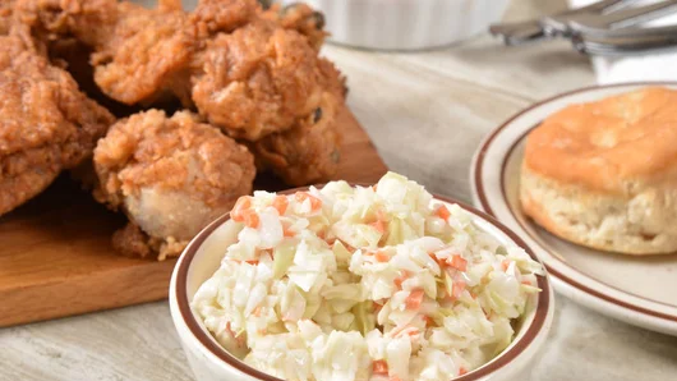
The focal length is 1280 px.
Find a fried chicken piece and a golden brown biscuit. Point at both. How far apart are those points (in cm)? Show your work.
Fried chicken piece: at (169, 178), depth ~ 40.3 cm
Golden brown biscuit: at (616, 171), depth ~ 42.7 cm
Difference in the image plane ~ 14.5 cm
Depth difference = 42.7 - 40.3 = 2.4 cm
Total distance = sqrt(difference in the image plane**2 + depth difference**2) = sqrt(14.5**2 + 2.4**2) = 14.7 cm
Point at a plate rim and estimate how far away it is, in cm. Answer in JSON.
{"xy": [588, 290], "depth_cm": 40.4}
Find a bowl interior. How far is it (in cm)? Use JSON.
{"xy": [228, 234], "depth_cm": 35.7}
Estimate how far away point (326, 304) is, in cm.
32.9
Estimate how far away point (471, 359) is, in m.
0.326
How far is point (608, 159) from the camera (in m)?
0.431
